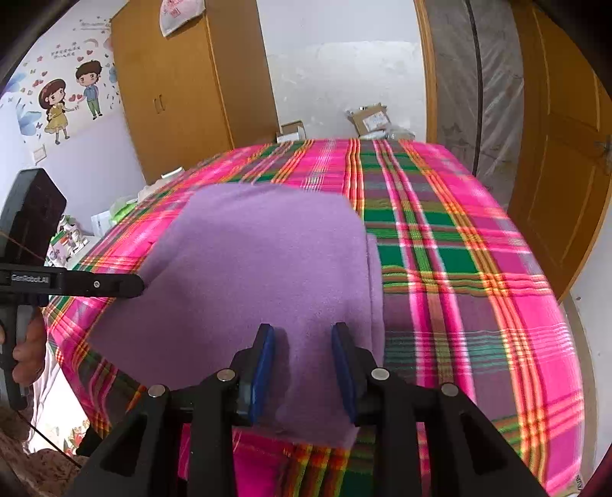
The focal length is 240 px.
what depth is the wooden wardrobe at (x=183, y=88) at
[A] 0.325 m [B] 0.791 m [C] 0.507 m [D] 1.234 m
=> [B]
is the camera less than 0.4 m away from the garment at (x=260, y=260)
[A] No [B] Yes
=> [B]
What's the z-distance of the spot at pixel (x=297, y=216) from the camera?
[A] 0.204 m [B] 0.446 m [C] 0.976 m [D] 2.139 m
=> [A]
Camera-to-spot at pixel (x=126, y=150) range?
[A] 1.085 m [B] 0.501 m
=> [A]
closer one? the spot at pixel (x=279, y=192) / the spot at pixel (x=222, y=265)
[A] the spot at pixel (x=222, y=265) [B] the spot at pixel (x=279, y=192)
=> [A]
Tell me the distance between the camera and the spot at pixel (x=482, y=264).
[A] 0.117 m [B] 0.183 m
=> [B]
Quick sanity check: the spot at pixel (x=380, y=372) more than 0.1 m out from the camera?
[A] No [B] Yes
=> [A]
